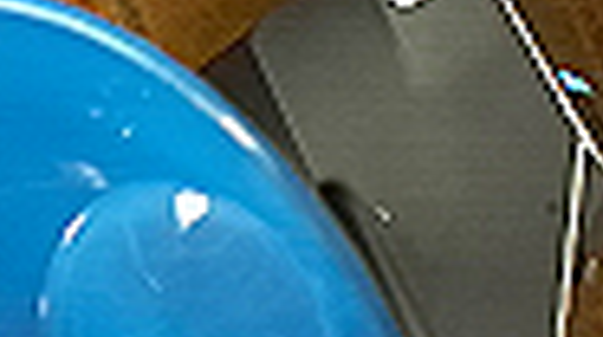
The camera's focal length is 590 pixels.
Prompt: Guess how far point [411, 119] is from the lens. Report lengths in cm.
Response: 52.2 cm

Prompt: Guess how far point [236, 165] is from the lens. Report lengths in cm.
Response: 13.7 cm

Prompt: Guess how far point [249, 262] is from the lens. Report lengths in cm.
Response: 16.9 cm

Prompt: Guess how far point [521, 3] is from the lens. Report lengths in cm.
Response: 49.5 cm

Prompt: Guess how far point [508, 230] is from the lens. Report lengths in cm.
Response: 48.8 cm

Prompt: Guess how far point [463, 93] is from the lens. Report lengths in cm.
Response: 49.8 cm

